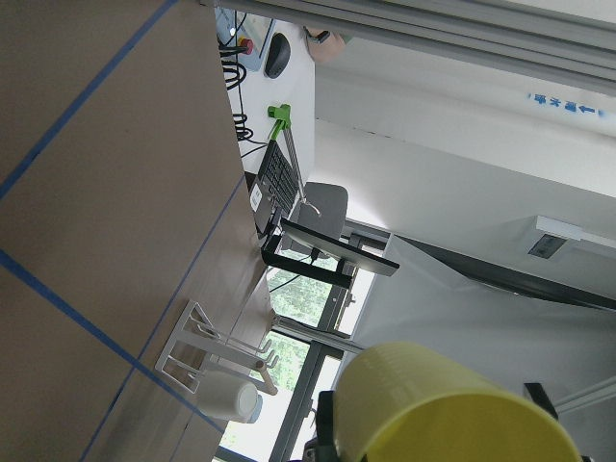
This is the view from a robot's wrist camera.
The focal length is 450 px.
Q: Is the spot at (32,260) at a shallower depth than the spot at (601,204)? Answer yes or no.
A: Yes.
